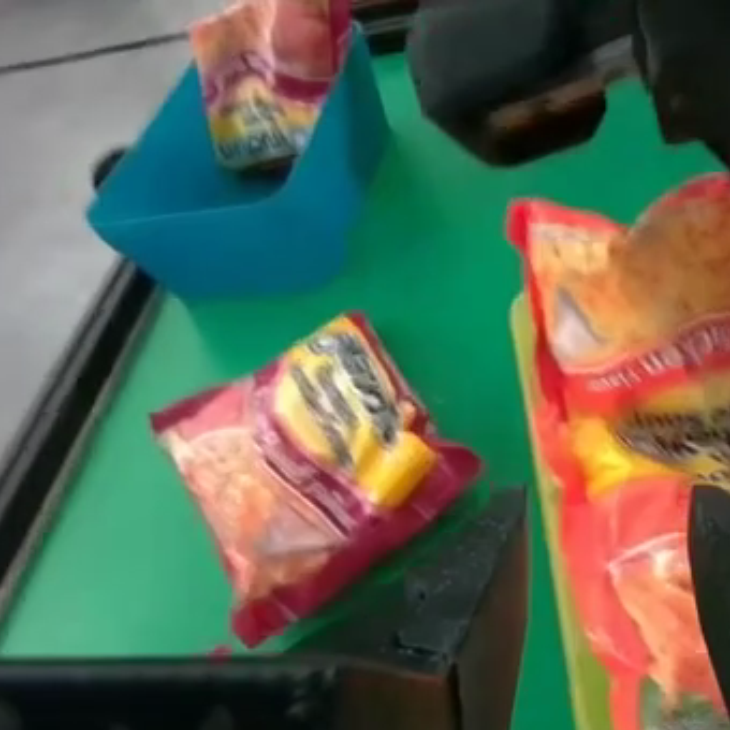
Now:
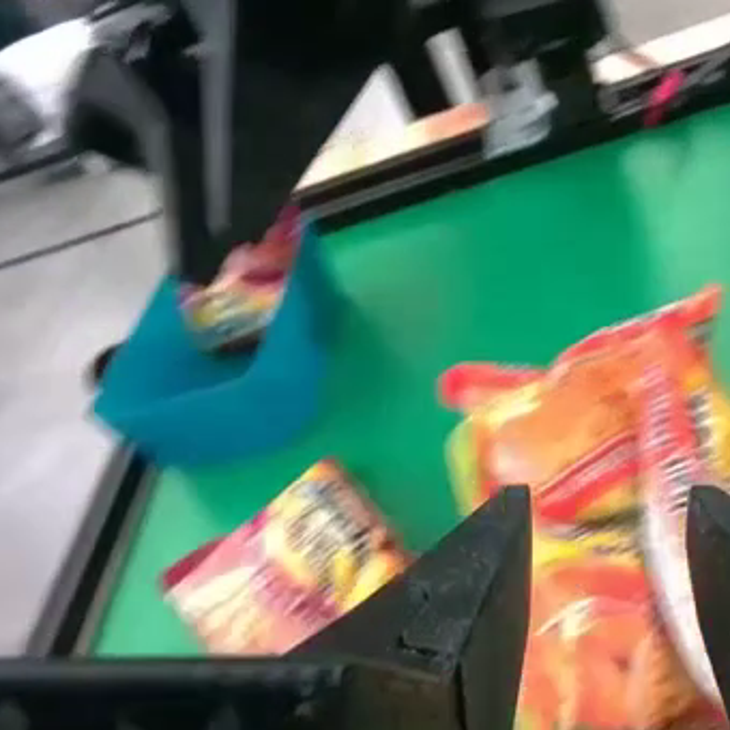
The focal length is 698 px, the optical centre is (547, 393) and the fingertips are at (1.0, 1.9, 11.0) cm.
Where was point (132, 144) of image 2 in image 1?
out of view
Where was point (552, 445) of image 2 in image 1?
[627, 313]
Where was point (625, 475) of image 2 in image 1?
[716, 366]
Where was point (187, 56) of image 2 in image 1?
out of view
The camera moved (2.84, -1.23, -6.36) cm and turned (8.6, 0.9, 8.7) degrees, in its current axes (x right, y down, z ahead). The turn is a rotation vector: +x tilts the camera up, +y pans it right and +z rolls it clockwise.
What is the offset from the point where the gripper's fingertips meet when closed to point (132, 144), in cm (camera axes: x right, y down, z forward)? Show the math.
Same point in image 1: out of view, so can't triangulate
Depth ≈ 25.1 cm
Right of the camera ≈ -15.1 cm
Down from the camera ≈ -9.0 cm
From the fingertips = (right, down, depth) - fingertips = (-15.1, -9.0, 25.1) - (1.0, 1.9, 11.0) = (-16.1, -10.9, 14.1) cm
Between the fingers? no
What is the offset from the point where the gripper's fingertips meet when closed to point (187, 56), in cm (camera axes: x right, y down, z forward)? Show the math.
Same point in image 1: out of view, so can't triangulate
Depth ≈ 21.8 cm
Right of the camera ≈ -11.4 cm
Down from the camera ≈ -10.6 cm
From the fingertips = (right, down, depth) - fingertips = (-11.4, -10.6, 21.8) - (1.0, 1.9, 11.0) = (-12.4, -12.5, 10.8) cm
Between the fingers? no
